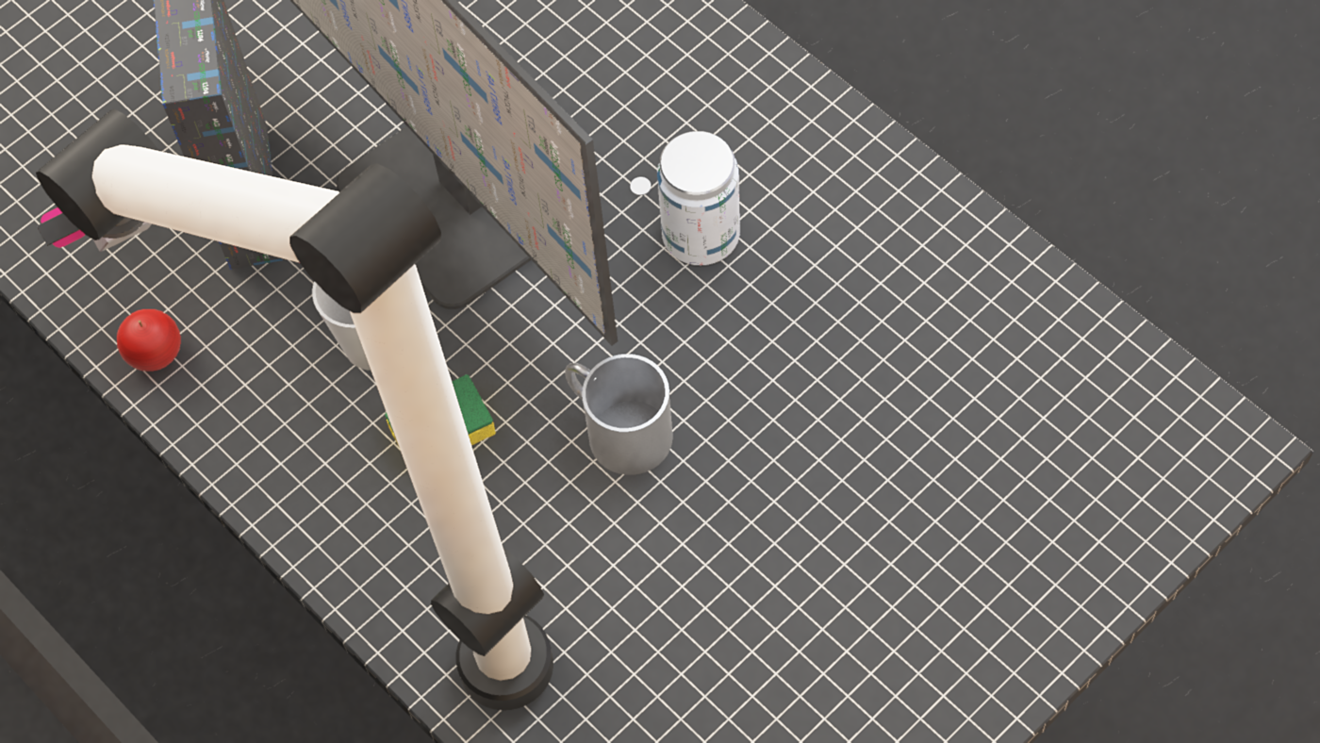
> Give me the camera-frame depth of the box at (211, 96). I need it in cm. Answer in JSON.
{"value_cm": 219}
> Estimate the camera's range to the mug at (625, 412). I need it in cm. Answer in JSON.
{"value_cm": 235}
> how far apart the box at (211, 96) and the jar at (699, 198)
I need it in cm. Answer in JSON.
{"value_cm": 49}
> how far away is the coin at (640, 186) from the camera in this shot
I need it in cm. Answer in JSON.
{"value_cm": 248}
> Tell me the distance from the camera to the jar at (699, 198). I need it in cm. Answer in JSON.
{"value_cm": 232}
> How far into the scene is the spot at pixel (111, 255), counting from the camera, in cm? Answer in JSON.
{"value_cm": 247}
